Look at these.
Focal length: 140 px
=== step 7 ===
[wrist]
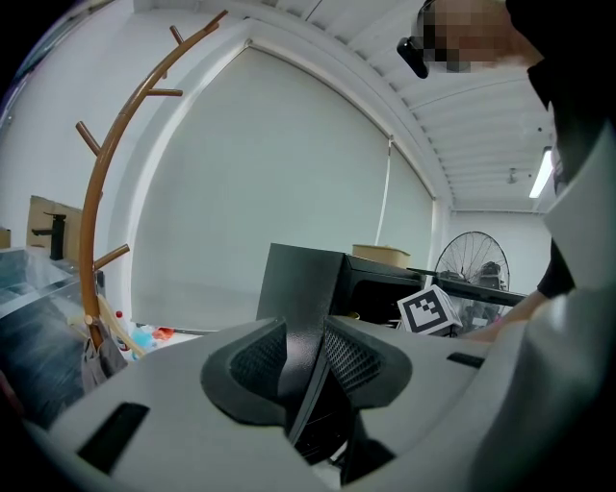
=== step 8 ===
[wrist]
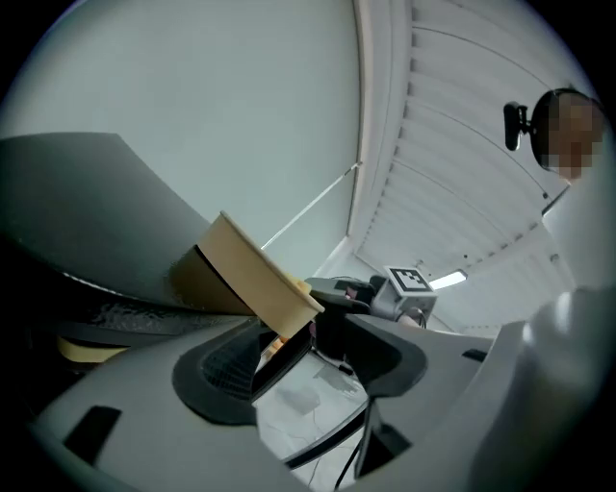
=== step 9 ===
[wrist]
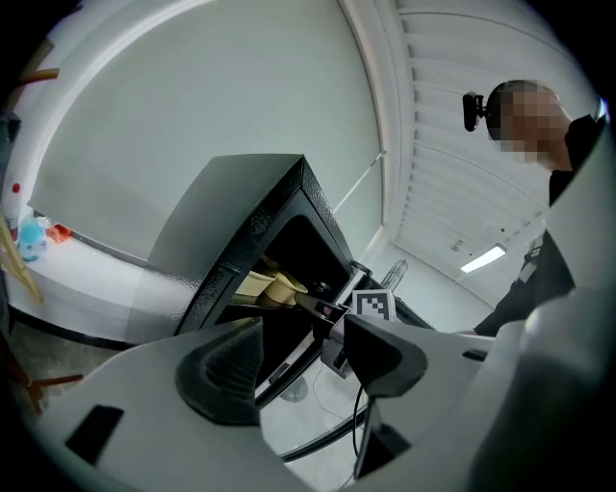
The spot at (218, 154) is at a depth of 54.8cm.
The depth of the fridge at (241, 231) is 10.5cm.
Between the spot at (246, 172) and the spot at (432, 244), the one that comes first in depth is the spot at (246, 172).
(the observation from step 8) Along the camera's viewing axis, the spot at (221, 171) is 59.9cm out.
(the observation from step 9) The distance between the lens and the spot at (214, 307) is 11.5cm.
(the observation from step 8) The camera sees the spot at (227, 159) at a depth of 58.4cm.
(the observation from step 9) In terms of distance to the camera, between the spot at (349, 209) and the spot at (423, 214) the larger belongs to the spot at (423, 214).
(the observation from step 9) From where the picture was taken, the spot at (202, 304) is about 10.7cm away.
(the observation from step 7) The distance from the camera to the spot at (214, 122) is 58.1cm.
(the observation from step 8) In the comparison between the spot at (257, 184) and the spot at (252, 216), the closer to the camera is the spot at (257, 184).
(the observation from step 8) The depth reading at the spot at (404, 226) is 212.6cm.
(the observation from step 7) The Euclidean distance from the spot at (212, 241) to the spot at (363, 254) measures 69.4cm.
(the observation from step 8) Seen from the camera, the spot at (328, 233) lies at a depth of 214.5cm.
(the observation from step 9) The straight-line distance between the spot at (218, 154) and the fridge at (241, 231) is 70.0cm.
